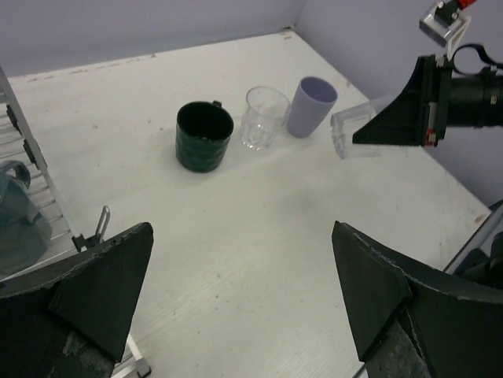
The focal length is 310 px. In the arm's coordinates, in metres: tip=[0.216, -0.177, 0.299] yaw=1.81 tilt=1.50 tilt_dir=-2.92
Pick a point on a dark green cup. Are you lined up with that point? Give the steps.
Dark green cup: at (205, 126)
Going straight down, the gripper lands at: (186, 353)
Gap right in the image ≈ -0.017 m (as if seen from straight overhead; perspective puts the point's pixel right of the landing spot)
Gap up in the image ≈ 0.343 m
Image right, in the arm's axes = (cos(yaw), sin(yaw)) = (cos(1.81), sin(1.81)) = (-0.237, 0.972)
Image up, in the arm's axes = (-sin(yaw), cos(yaw)) = (-0.972, -0.237)
Move = gap right × image right + gap up × image up = -0.017 × (-0.237, 0.972) + 0.343 × (-0.972, -0.237) = (-0.329, -0.098) m
Target = tip + move = (0.216, -0.177) + (-0.329, -0.098) = (-0.113, -0.275) m
Distance to move = √((-0.329)² + (-0.098)²) = 0.343 m
Lined up (within 0.02 m)? 0.343 ≥ 0.02, so no
